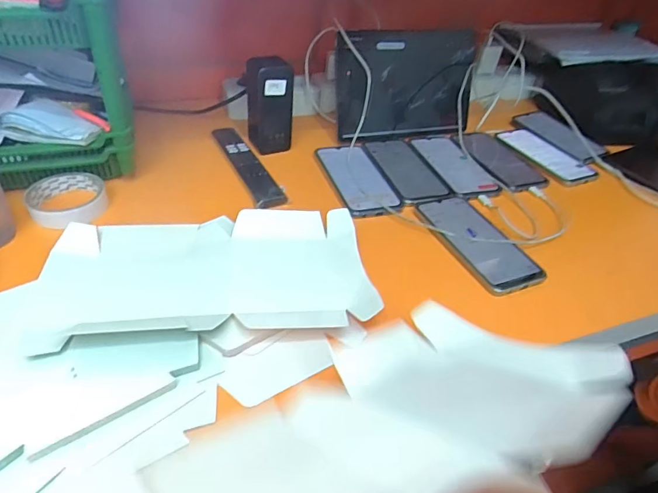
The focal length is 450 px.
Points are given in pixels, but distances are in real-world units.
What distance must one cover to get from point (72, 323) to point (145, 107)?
1.418 feet

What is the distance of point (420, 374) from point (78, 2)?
0.493m

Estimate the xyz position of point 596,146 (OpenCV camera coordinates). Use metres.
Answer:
(0.456, -0.171, 0.761)

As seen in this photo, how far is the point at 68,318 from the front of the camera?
1.306 ft

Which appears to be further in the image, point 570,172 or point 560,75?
point 560,75

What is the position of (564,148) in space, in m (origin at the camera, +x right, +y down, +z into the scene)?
(0.409, -0.170, 0.774)

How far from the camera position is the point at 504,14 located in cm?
100.2

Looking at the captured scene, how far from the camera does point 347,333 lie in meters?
0.419

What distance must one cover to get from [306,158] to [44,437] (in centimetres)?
48.1

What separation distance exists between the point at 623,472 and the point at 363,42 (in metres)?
0.959

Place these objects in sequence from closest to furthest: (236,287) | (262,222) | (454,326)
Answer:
1. (454,326)
2. (236,287)
3. (262,222)

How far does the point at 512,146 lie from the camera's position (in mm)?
755

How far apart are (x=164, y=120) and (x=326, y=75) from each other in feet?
0.992

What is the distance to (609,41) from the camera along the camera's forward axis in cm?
78.0

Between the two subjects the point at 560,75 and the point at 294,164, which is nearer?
the point at 294,164

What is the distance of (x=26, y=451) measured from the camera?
12.19 inches

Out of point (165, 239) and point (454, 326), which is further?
point (165, 239)

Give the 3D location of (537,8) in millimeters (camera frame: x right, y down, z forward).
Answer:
(438, -499, 935)

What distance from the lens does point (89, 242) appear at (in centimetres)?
46.9

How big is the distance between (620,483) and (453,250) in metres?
0.746

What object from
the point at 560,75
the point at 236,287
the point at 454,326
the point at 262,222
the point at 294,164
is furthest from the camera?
the point at 560,75

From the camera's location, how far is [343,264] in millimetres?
475

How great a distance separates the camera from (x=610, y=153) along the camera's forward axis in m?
0.744
